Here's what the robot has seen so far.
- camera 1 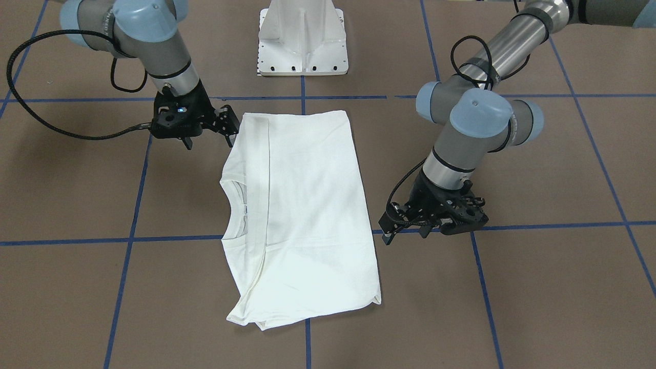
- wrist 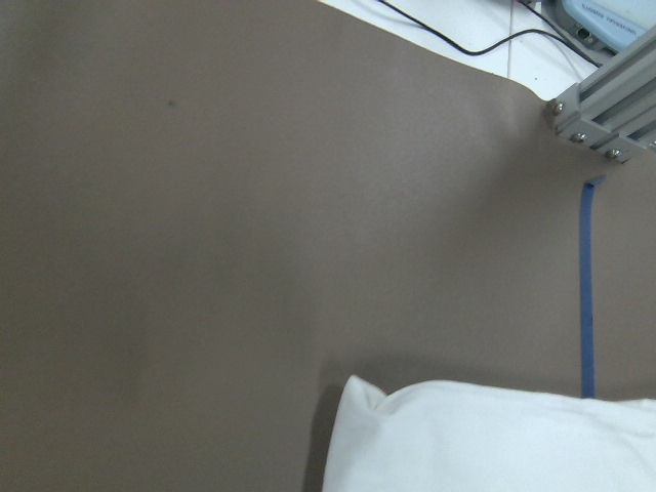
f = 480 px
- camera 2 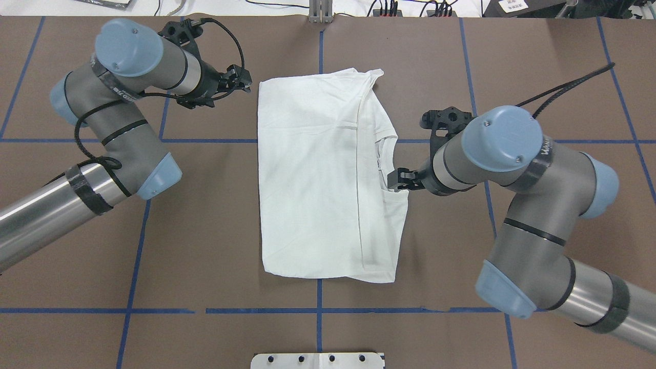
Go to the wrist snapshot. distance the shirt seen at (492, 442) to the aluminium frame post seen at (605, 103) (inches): 8.9
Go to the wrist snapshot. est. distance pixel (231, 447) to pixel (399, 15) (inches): 17.3
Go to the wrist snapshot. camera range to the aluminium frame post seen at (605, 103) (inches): 12.2
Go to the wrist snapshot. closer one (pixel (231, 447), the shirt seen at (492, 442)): pixel (231, 447)
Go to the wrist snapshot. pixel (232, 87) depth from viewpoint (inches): 10.4
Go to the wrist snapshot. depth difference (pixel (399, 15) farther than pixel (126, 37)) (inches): 9.1
